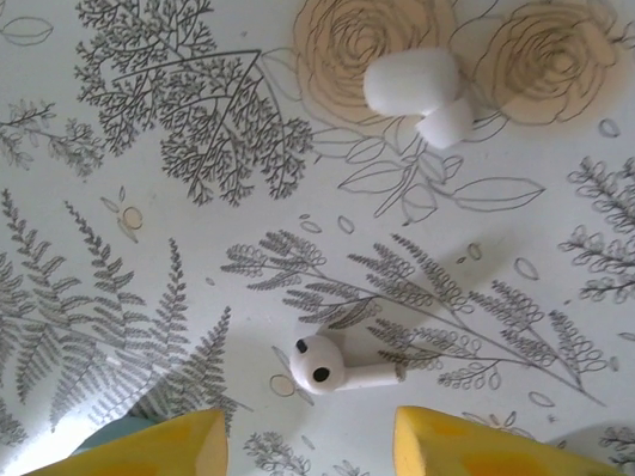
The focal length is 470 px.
In terms of distance from the camera, does the spot at (x=170, y=178) exceed the spot at (x=548, y=188)? (Y/N) Answer: Y
What's the distance between the small white plastic earbud at pixel (x=322, y=365) and the spot at (x=626, y=421)? Answer: approx. 8.0 centimeters
How much distance separates the camera from the spot at (x=626, y=421)? Answer: approx. 12.0 centimeters
